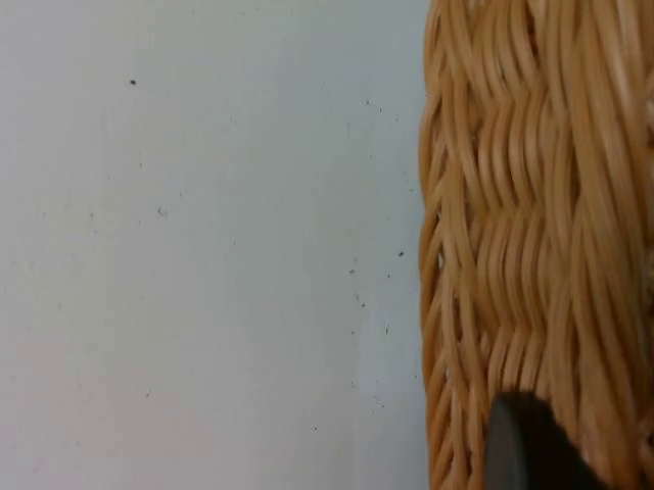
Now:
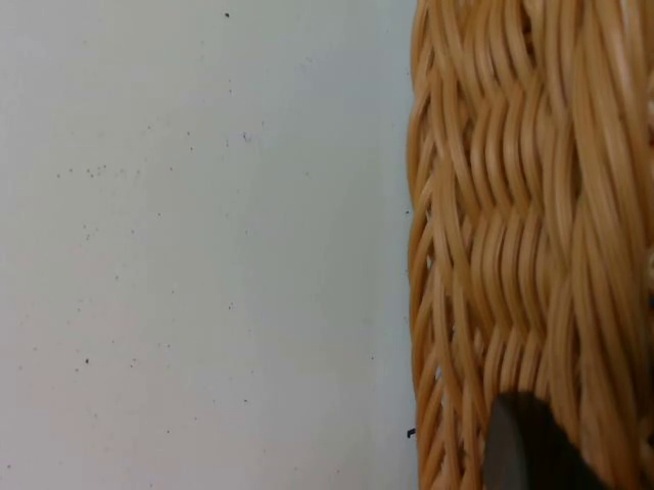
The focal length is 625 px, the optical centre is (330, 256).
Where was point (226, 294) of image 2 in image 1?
[158, 377]
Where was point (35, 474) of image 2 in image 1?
out of view
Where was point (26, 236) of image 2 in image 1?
out of view
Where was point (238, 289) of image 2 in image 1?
[172, 371]
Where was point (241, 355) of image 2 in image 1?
[176, 444]
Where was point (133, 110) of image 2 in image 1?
[44, 184]
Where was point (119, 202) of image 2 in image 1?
[29, 288]
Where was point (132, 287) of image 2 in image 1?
[47, 380]
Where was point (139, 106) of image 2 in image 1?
[51, 178]
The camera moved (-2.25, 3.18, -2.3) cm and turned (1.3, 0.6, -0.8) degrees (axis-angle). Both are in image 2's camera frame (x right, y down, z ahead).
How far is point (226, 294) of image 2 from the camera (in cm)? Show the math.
Same point in image 1: (158, 377)
Lens distortion: small
With the camera's turn undone = (158, 377) rotated by (-1.3, -0.6, 0.8) degrees = (148, 390)
Shift in y = 390 − 294 = 96 px
Pixels from centre = 390 − 256 = 134 px
Depth = (focal length × move down − pixels from centre × move ahead) / shift = (625 × 3.18 − 134 × (-2.3)) / 96 = (1987.5 − (-308.2)) / 96 = 2295.7 / 96 = 23.9 cm
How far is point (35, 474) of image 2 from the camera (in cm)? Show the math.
Same point in image 1: out of view, so can't triangulate
Depth by eye ≈ 20.3 cm
